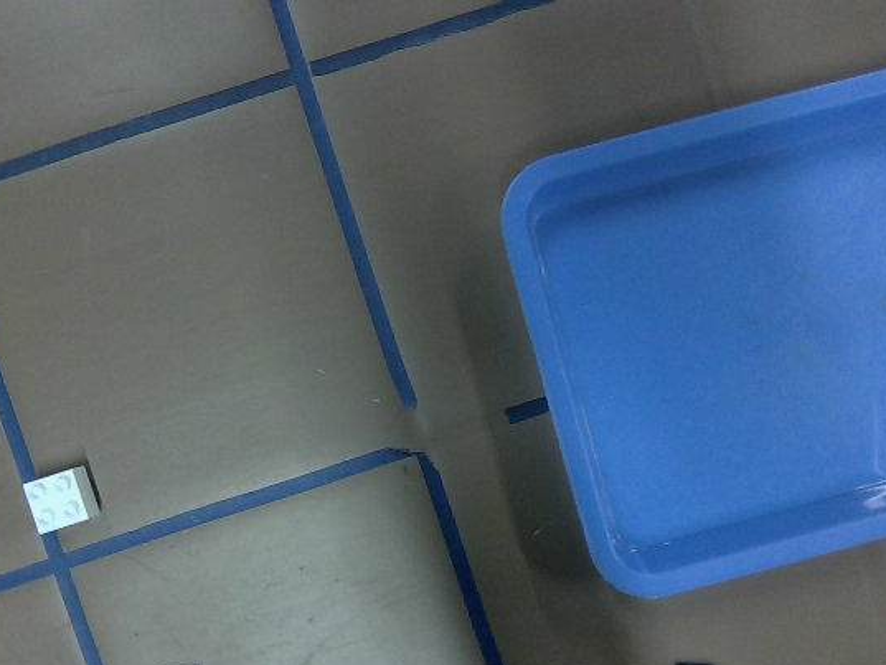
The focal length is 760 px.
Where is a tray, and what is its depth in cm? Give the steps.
Location: (710, 263)
Opposite edges: (696, 119), (809, 557)
Size in the image = sqrt((809 - 696)**2 + (557 - 119)**2) = 452 px
True size ~ 26.2 cm
Depth = focal length * true size / size in the image = 760 * 26.2 / 452 = 44.1 cm
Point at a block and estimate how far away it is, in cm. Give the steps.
Location: (60, 499)
Opposite edges: (31, 509), (91, 489)
Size in the image = sqrt((91 - 31)**2 + (509 - 489)**2) = 63 px
True size ~ 3.9 cm
Depth = focal length * true size / size in the image = 760 * 3.9 / 63 = 47.0 cm
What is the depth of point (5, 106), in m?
0.471
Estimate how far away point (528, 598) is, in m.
0.479
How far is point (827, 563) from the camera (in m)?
0.477
